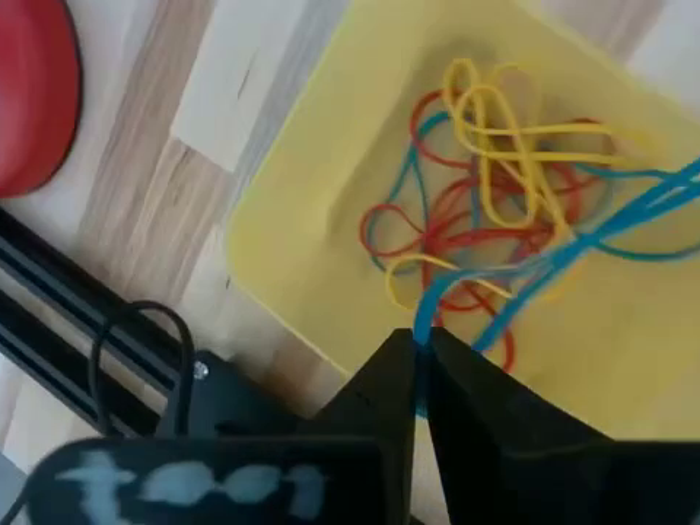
> camera to the spot at pixel (687, 45) distance pls
Measure in inches.
6.5
> Checking: how far is the spot at pixel (126, 359) from my camera right now in inches?
10.8
> What depth would a depth sensor at the camera report for the spot at pixel (347, 31) in inches?
5.8
> More than 3.7 inches between the camera and the spot at pixel (449, 193)? Write 1 for yes and 0 for no.
1
> What's the z-distance of the spot at pixel (522, 416) from the camera in inches?
2.5
> Give me the direct distance from the spot at pixel (126, 359) to the spot at pixel (522, 416). Measure in inches.
10.3
> Estimate depth: the spot at pixel (306, 51). Measure in inches.
8.6
> Estimate the distance between the camera and the spot at pixel (344, 330). Measure in inches.
9.5
